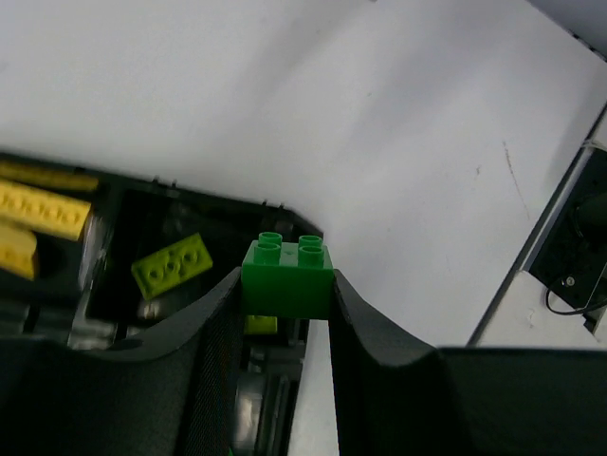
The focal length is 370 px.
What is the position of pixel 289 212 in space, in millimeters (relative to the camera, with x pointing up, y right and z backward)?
(15, -10, -314)

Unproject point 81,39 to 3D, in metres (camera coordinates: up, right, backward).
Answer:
(0.201, -0.234, -0.387)

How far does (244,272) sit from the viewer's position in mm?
130

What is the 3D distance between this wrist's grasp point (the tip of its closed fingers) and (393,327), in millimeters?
67

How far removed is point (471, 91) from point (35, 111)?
0.485m

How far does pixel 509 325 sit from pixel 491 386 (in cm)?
42.4

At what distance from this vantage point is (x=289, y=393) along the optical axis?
0.316 metres

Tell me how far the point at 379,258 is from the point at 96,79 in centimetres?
34.9

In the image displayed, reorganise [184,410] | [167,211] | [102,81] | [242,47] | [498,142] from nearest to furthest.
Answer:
1. [184,410]
2. [167,211]
3. [102,81]
4. [242,47]
5. [498,142]

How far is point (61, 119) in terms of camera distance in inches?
14.45

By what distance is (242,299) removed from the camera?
0.130m

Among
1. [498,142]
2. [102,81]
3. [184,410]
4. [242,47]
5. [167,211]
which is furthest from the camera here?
[498,142]

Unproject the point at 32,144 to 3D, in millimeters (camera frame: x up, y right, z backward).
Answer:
(83, -262, -357)

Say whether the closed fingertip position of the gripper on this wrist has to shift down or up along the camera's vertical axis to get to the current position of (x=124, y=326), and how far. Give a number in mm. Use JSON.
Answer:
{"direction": "down", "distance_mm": 52}

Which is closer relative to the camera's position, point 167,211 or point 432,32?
point 167,211

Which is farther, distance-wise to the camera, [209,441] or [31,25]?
[31,25]

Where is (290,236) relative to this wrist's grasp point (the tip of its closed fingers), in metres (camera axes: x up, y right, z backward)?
(0.013, -0.004, -0.185)

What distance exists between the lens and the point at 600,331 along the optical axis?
1.359 ft

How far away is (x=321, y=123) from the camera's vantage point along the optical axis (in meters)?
0.412

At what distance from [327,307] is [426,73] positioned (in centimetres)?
41.1

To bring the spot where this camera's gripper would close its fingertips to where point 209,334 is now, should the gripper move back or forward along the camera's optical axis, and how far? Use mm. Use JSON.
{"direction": "back", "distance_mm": 63}

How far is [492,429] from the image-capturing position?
29mm

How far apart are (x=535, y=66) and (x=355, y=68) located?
0.812 ft

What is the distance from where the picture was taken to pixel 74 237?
0.333m

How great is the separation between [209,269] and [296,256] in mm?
226

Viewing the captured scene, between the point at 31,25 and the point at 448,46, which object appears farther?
the point at 448,46

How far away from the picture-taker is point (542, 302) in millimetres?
404
